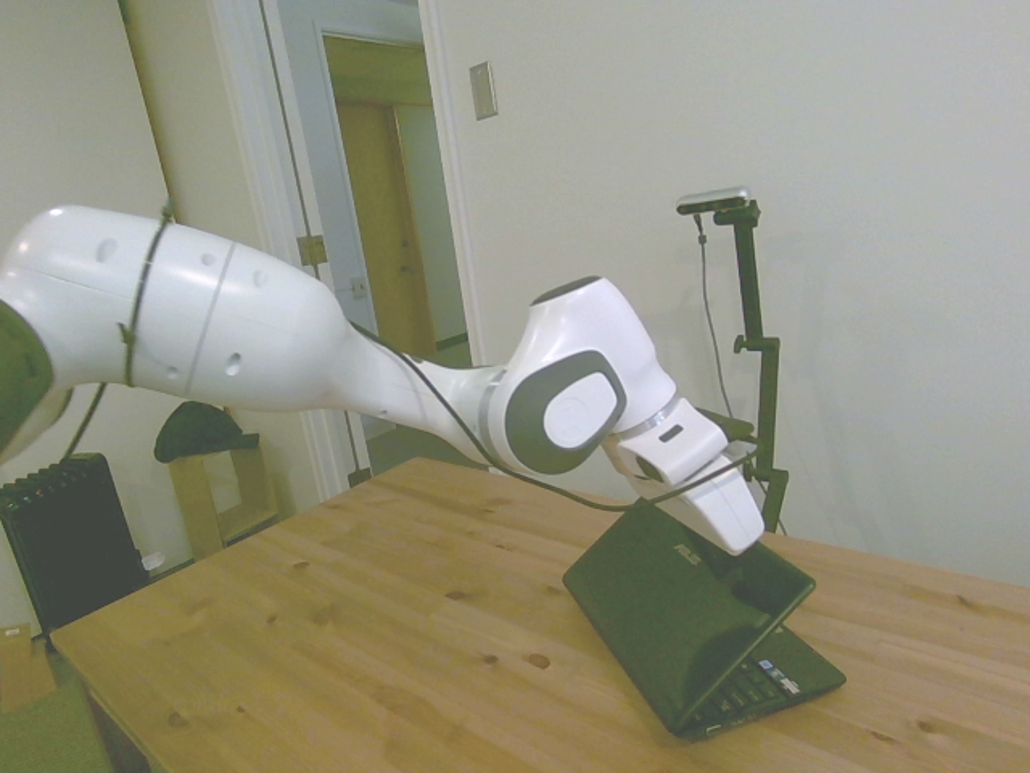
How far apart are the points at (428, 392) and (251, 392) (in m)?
0.19
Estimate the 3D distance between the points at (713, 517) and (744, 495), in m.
0.03
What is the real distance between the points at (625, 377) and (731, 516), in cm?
13.9
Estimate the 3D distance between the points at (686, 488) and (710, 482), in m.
0.02
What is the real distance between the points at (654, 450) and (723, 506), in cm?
7.0
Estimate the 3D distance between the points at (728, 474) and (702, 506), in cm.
3.4
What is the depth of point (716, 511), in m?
0.51
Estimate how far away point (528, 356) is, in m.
0.51
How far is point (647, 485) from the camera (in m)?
0.64
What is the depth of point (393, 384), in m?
0.55
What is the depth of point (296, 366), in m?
0.41
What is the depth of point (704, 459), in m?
0.51
